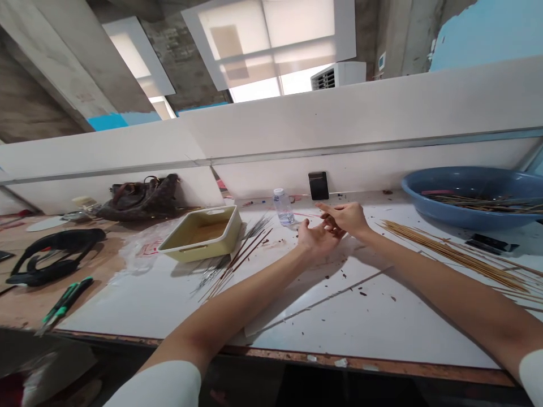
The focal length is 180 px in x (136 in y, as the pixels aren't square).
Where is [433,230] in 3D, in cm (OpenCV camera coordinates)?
(48.6, 11.1, 45.3)

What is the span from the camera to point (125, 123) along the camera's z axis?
7.702 ft

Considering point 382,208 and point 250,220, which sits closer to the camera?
point 382,208

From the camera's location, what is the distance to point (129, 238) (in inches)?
29.03

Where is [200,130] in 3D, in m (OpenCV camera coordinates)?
(-0.261, -0.364, 0.718)

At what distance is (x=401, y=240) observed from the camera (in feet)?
1.444

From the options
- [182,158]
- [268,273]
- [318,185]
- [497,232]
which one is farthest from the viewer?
[182,158]

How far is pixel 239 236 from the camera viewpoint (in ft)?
2.134

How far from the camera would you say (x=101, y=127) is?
2.334 metres

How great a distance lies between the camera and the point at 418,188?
1.882 feet

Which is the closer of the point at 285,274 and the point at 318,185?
the point at 285,274

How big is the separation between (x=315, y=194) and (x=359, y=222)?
1.309 feet

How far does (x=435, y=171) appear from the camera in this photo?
553mm

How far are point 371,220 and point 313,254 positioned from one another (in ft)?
1.028

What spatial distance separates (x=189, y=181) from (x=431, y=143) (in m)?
1.051

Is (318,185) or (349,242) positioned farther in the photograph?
(318,185)

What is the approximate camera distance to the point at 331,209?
1.301 feet

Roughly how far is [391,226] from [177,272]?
676 mm

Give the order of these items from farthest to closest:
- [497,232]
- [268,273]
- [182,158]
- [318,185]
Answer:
1. [182,158]
2. [318,185]
3. [497,232]
4. [268,273]

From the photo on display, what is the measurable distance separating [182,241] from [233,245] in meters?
0.217

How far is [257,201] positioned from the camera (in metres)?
0.926

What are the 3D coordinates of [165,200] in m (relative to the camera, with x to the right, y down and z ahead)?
(-0.481, -0.018, 0.912)

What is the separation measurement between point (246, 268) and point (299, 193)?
518 mm
